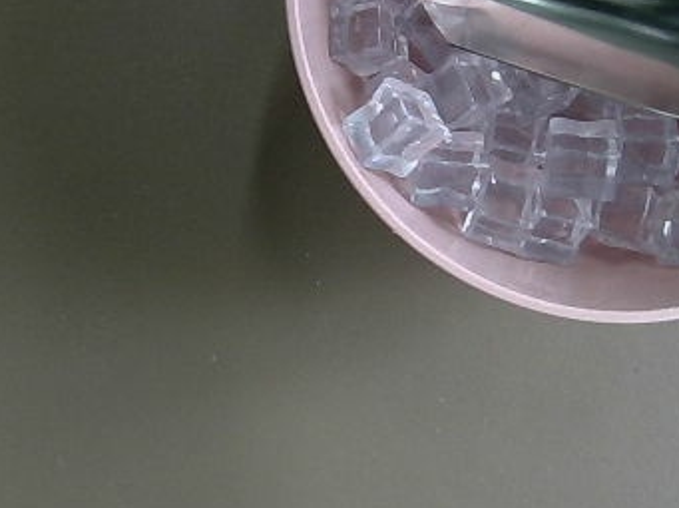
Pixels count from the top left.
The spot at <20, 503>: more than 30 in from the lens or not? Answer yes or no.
no
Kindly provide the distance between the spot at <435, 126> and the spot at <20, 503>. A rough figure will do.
21 cm
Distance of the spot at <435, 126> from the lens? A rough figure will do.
29 cm
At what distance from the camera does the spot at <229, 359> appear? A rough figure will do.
36 cm
